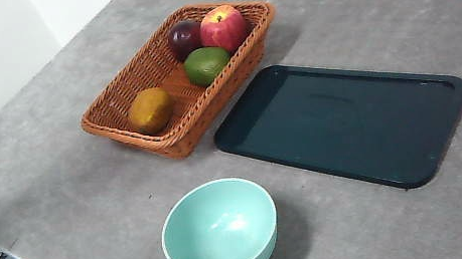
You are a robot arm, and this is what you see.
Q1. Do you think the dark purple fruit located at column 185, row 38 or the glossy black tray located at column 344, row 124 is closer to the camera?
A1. glossy black tray

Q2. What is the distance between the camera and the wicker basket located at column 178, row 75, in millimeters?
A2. 731

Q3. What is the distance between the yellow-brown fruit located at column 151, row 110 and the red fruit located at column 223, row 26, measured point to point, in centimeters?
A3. 16.3

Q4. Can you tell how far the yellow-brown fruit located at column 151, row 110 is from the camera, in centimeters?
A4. 62.2

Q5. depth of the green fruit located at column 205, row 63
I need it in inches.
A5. 25.2

